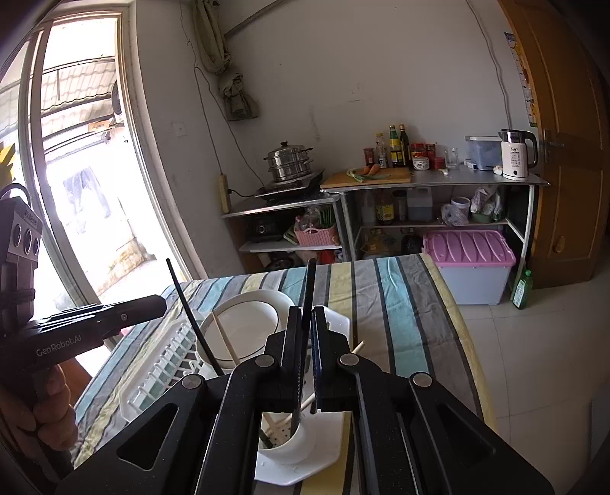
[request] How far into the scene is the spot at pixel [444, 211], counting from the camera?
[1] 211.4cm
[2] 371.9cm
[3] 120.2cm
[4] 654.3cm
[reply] [3] 120.2cm
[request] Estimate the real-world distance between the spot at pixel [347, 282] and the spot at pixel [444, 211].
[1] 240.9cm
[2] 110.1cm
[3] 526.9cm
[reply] [2] 110.1cm
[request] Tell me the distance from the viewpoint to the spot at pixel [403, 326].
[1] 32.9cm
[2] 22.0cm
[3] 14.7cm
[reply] [1] 32.9cm
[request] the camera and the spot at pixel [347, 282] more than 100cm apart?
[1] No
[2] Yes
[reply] [1] No
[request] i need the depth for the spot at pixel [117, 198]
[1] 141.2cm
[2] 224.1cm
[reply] [2] 224.1cm
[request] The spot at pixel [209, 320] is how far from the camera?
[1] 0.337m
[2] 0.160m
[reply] [1] 0.337m
